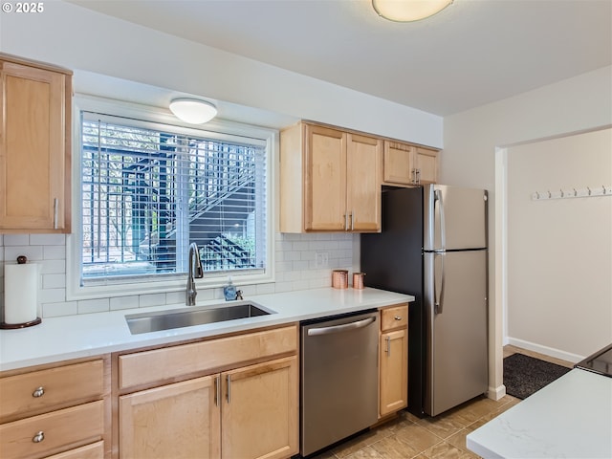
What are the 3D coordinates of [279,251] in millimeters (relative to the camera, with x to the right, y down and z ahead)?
(-209, 171, 2693)

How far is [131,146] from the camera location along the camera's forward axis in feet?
7.07

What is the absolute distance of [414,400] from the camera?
258 cm

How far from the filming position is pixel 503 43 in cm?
197

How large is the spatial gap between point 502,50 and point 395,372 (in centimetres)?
223

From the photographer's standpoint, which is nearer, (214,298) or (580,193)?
(214,298)

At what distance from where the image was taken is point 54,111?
162 centimetres

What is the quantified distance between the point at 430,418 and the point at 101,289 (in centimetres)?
249

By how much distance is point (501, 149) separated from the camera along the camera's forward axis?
291 centimetres

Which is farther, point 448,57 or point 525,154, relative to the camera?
point 525,154

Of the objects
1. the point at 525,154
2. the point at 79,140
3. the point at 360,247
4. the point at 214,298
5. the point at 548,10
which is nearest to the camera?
the point at 548,10

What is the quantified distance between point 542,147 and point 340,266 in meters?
2.80

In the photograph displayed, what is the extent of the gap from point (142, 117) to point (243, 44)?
0.78 metres

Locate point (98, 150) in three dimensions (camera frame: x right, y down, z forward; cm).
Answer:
(-126, -48, 205)

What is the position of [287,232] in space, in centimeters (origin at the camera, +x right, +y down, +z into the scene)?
(-14, 3, 264)

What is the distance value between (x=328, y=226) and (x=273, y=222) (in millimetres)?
434

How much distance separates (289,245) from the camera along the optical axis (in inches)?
108

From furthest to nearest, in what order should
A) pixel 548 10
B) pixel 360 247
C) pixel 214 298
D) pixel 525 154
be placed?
pixel 525 154, pixel 360 247, pixel 214 298, pixel 548 10

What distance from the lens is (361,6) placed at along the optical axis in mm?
1630

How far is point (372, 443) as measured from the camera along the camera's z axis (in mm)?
2279

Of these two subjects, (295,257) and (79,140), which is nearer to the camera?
(79,140)

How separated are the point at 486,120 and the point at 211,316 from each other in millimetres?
2740

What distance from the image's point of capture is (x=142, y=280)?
2.18 meters
